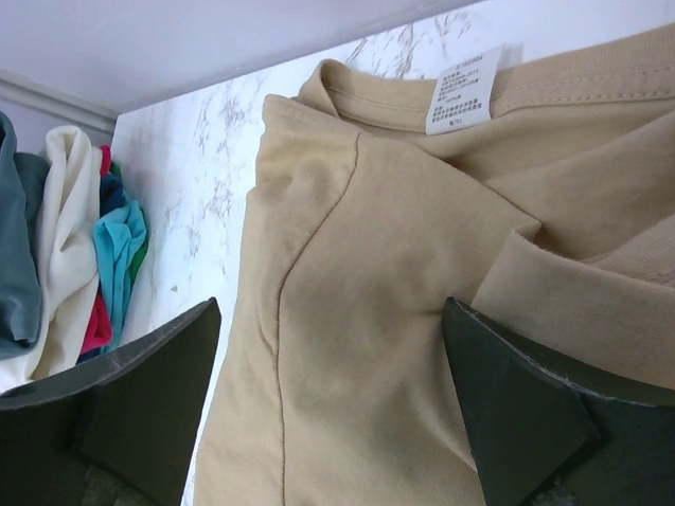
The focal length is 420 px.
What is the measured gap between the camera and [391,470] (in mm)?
133

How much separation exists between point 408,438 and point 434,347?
0.031 m

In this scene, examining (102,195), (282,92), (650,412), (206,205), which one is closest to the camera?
(650,412)

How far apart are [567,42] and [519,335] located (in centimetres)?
10.5

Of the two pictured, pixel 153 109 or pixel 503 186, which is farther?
pixel 153 109

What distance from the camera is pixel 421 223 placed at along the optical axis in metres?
0.150

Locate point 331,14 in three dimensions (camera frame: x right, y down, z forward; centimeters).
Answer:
(-0.3, -12.2, 20.9)

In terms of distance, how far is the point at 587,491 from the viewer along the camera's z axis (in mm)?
69

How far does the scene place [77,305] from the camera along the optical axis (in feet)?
1.140

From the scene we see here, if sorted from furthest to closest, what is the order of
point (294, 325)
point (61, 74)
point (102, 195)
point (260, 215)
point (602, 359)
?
point (61, 74) → point (102, 195) → point (260, 215) → point (294, 325) → point (602, 359)

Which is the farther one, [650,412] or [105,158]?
[105,158]

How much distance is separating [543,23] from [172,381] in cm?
17.1

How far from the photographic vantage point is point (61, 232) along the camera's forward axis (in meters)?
0.333

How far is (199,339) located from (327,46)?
0.633 feet

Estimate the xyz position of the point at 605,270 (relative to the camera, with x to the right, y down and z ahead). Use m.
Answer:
(0.071, 0.005, 0.109)

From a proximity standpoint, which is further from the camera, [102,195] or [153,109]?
[153,109]

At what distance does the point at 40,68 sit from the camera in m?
0.424

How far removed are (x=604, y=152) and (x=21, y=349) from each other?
0.387 meters

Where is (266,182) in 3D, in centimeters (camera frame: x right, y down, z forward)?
(-3.6, -3.6, 20.9)

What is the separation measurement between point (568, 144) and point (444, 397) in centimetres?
9.1

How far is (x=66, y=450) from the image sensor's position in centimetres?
6.6

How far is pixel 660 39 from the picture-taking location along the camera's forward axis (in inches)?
4.68

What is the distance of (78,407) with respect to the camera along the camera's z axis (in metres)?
0.069
